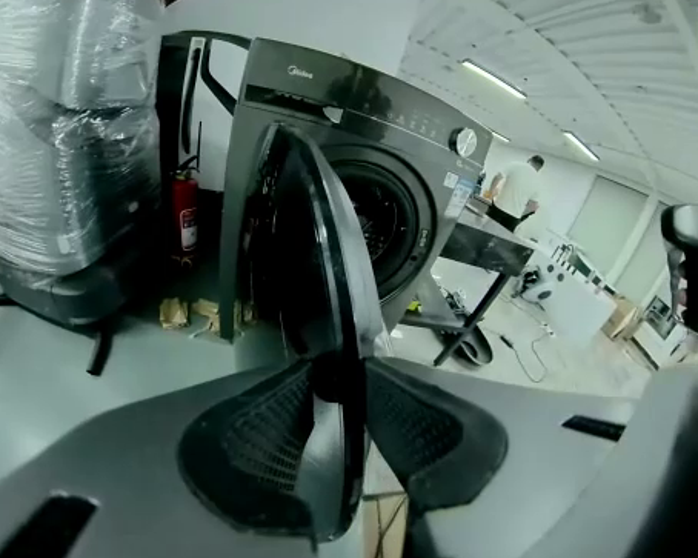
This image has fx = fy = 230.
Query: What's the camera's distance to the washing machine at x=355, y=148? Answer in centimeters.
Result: 41.3 cm.
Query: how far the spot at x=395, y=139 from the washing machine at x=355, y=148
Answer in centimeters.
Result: 8.6 cm.
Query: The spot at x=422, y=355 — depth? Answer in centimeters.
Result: 136.7 cm.
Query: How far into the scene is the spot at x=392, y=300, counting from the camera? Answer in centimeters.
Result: 71.6 cm.
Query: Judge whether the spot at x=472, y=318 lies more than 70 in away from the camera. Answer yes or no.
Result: No.
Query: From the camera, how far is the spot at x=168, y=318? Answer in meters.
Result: 0.679 m.
